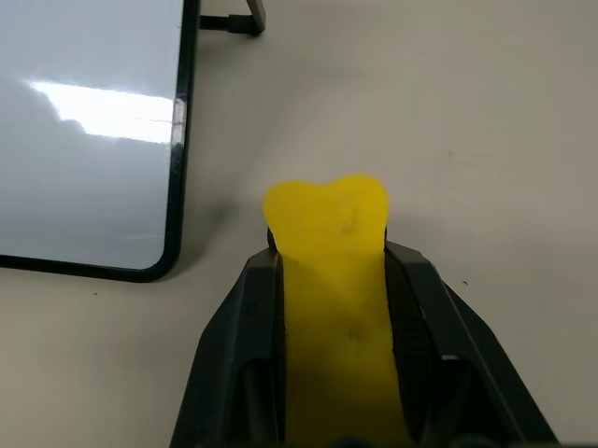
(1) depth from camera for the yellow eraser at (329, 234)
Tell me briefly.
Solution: It's 92 millimetres away.
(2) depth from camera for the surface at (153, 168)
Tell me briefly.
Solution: It's 121 millimetres away.
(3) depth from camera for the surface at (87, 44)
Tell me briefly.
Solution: It's 121 millimetres away.
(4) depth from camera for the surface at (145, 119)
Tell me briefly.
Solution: It's 121 millimetres away.
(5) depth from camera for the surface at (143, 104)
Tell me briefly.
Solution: It's 120 millimetres away.
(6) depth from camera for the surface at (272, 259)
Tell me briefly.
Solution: It's 87 millimetres away.
